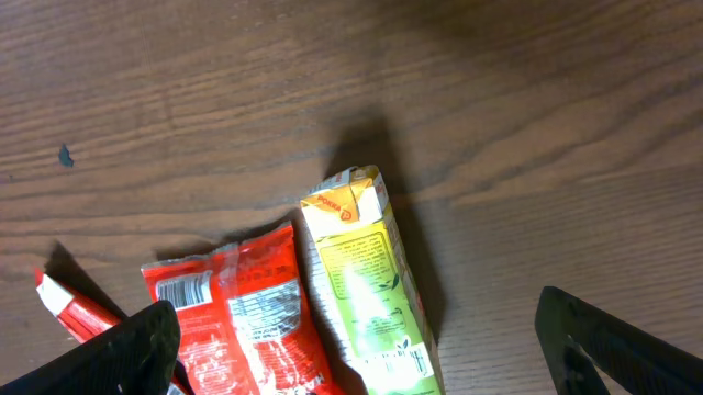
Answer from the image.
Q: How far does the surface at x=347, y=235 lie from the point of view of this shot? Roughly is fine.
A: 7in
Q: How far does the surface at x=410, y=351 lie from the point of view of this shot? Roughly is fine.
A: 7in
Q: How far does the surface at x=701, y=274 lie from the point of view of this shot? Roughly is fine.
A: 8in
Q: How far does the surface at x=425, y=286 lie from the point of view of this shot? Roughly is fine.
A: 9in
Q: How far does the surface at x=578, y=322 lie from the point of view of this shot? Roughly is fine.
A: 3in
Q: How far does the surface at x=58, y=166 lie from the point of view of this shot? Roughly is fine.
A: 10in
